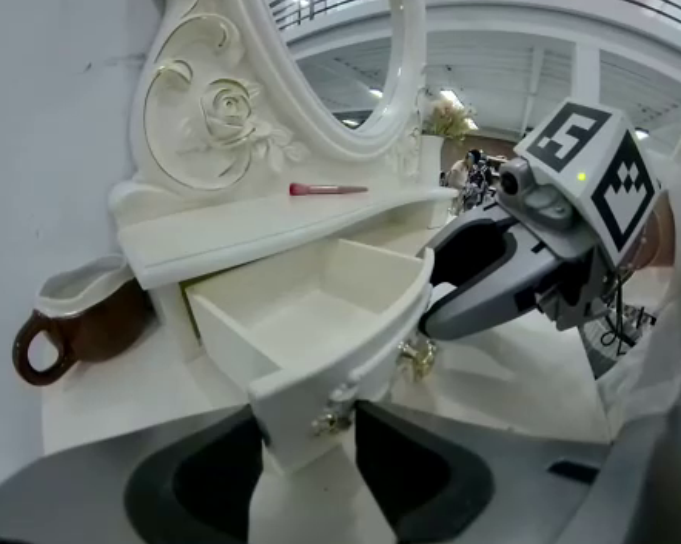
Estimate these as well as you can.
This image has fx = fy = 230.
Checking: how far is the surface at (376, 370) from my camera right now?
9.8 centimeters
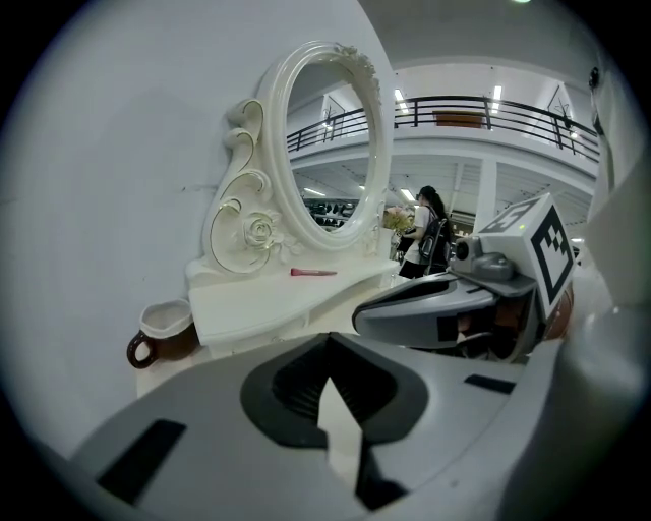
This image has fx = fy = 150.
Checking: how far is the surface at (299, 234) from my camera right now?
34.5 centimeters
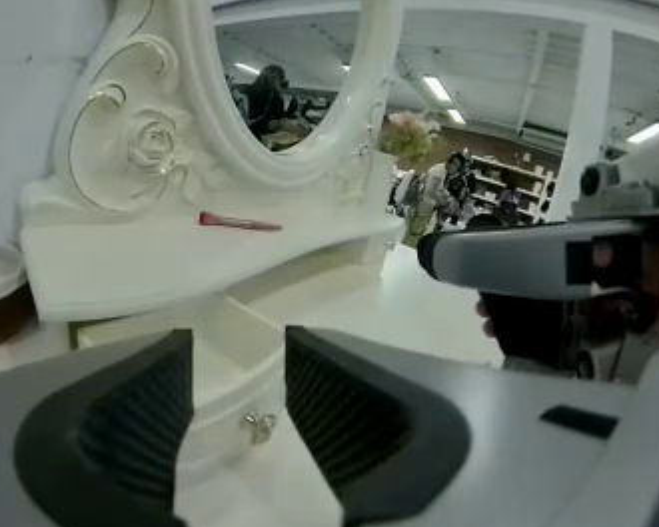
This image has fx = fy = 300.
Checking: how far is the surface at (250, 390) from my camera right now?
19.2 centimeters
